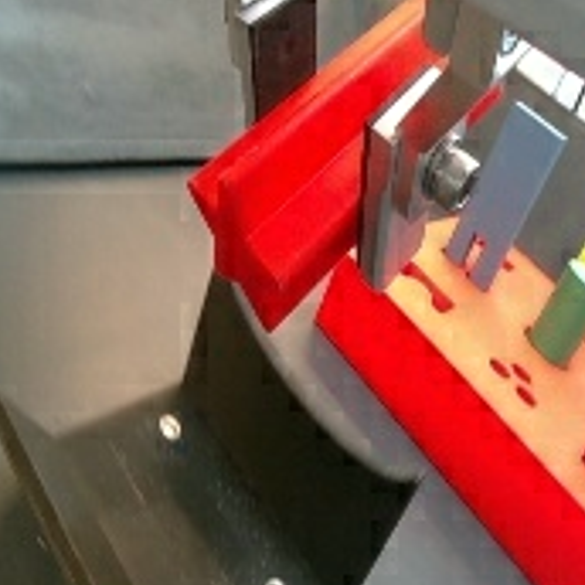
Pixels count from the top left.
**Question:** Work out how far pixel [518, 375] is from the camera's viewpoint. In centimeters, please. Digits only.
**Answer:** 35.1

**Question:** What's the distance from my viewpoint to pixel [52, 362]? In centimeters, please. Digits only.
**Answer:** 26.3

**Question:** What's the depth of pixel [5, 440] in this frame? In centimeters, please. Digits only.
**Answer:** 18.6

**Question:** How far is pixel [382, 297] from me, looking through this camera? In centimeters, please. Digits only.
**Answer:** 34.2

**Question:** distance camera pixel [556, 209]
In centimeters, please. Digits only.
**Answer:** 55.2

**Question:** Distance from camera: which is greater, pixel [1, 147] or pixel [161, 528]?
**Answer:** pixel [1, 147]

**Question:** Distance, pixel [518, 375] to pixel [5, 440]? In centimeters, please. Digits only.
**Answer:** 30.1

